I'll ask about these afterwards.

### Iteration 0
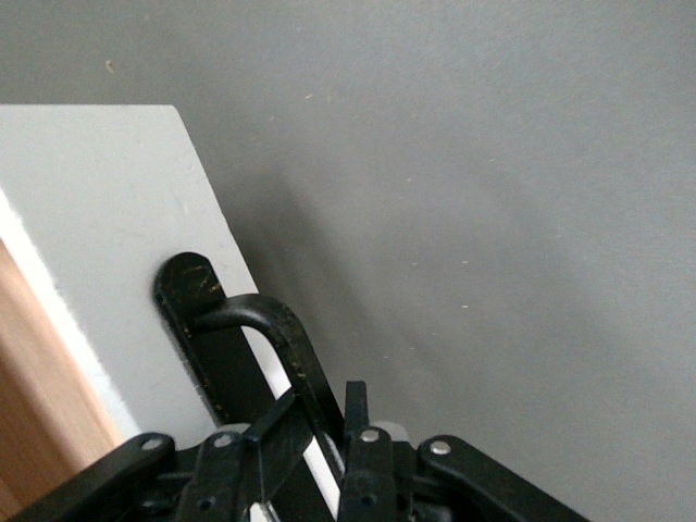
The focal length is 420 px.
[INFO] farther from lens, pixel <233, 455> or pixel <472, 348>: pixel <472, 348>
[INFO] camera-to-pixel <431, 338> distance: 30.3 cm

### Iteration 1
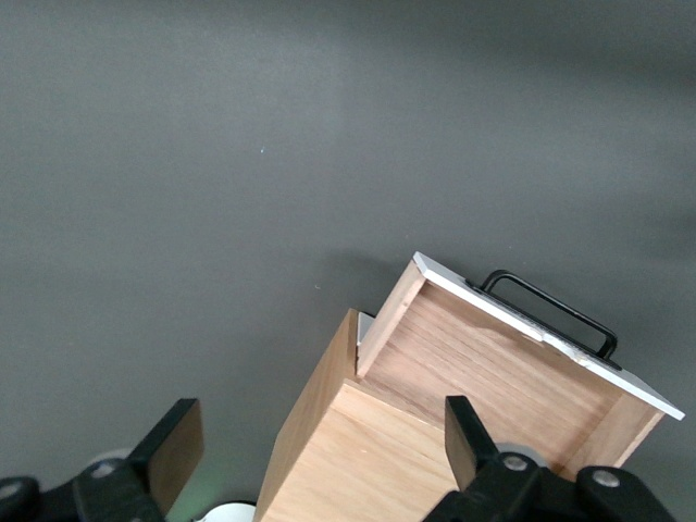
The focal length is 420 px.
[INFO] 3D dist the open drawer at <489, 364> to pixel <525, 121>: 31.5 cm
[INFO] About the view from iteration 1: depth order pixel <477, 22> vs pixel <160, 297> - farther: pixel <160, 297>
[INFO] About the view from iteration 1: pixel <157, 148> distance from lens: 56.5 cm
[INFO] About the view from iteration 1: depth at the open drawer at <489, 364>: 50.0 cm
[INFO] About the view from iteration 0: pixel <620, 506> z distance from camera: 31.1 cm
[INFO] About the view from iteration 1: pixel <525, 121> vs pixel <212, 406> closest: pixel <525, 121>
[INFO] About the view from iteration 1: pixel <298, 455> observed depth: 45.5 cm
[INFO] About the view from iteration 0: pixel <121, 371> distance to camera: 12.2 cm
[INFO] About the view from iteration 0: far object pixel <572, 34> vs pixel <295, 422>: pixel <572, 34>
